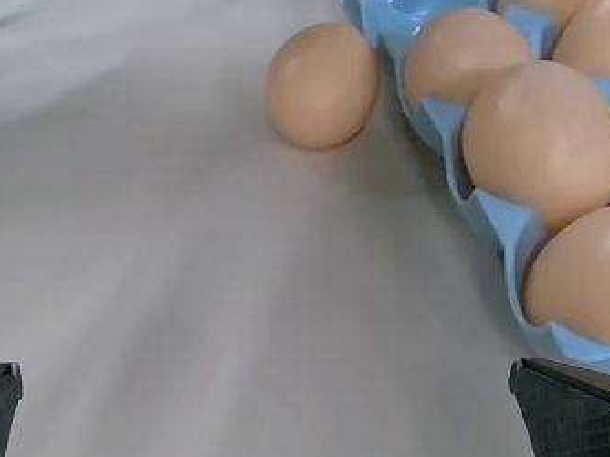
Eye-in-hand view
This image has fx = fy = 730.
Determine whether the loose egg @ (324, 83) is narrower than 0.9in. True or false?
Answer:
false
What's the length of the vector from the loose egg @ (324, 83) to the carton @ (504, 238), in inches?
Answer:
approximately 3.6in
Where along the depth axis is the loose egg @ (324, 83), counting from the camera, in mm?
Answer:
approximately 248mm
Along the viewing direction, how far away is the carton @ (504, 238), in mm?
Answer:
approximately 193mm
